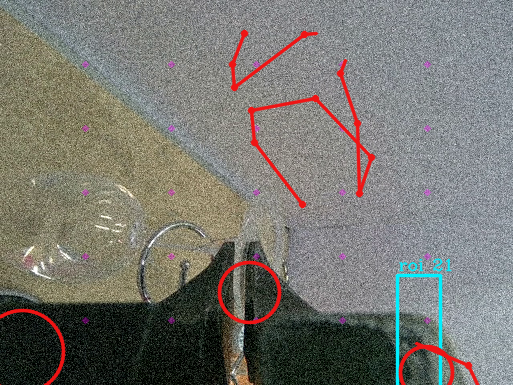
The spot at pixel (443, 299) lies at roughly 84.6 centimeters from the camera.
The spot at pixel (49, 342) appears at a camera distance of 3.1 centimeters.
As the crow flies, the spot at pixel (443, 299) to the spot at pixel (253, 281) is 94.3 centimeters.
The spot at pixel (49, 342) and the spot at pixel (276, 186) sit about 82.5 centimeters from each other.
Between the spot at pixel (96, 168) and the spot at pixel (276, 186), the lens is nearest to the spot at pixel (96, 168).
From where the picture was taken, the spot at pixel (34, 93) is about 41.8 centimeters away.
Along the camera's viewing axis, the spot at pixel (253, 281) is 9.4 centimeters out.
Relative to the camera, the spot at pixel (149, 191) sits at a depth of 57.4 centimeters.
